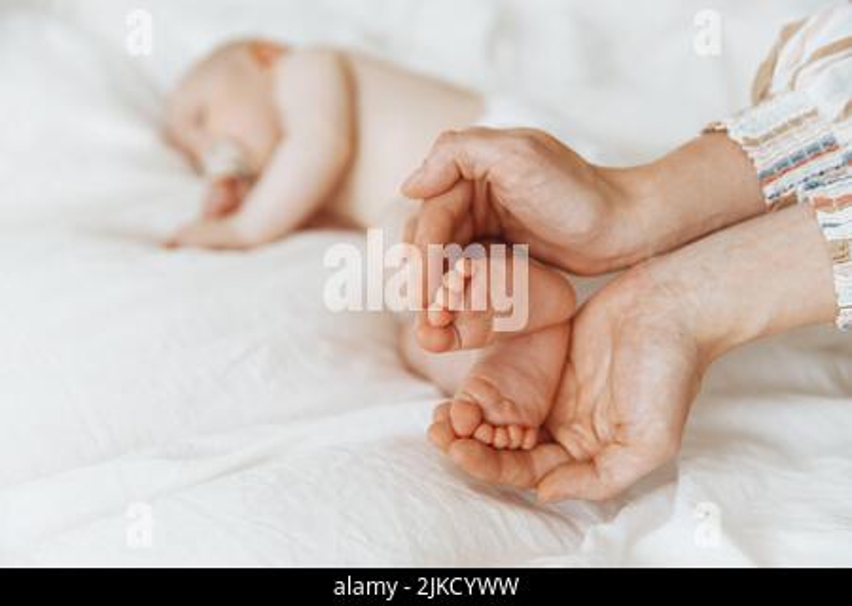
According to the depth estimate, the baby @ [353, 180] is 110 cm from the camera.
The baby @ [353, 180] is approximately 18 cm in width.
